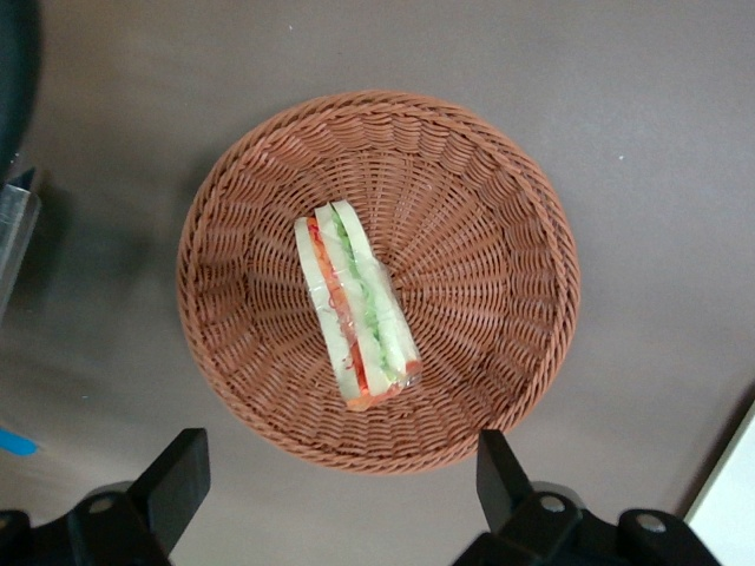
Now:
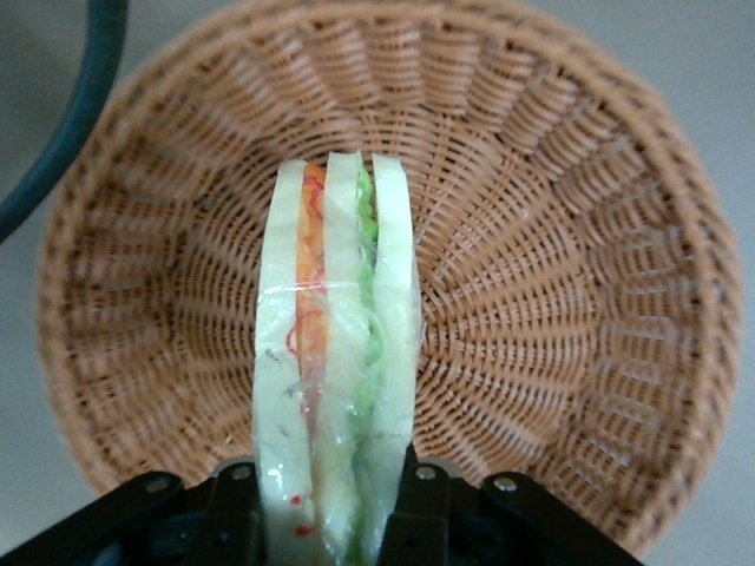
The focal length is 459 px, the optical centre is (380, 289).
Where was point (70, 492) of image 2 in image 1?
[239, 454]
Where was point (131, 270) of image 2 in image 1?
[226, 307]
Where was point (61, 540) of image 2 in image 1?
on the gripper
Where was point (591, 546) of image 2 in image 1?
on the gripper
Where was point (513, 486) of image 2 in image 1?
on the gripper
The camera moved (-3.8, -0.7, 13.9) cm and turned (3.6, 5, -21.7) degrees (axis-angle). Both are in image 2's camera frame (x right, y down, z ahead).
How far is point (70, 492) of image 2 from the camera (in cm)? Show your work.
Match in image 1: (239, 454)
Lens distortion: small
Corrected for the turn = (239, 454) rotated by (-3.6, -5, 21.7) degrees = (131, 417)
Parallax in y = 417 - 492 = -75 px
Pixels from centre = 417 - 289 = 128 px
Depth = (focal length * move down - pixels from centre * move ahead) / parallax = (459 * (-0.7) - 128 * 13.9) / (-75) = (-321.3 - 1779.2) / (-75) = -2100.5 / (-75) = 28.0 cm
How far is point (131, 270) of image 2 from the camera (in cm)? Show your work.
Match in image 1: (226, 307)
Lens distortion: small
Corrected for the turn = (226, 307) rotated by (-3.6, -5, 21.7) degrees = (180, 268)
Parallax in x = 180 - 131 = 49 px
Pixels from centre = 180 - 380 = -200 px
Depth = (focal length * move right - pixels from centre * move ahead) / parallax = (459 * (-3.8) - (-200) * 13.9) / 49 = (-1744.2 - (-2780)) / 49 = 1035.8 / 49 = 21.1 cm
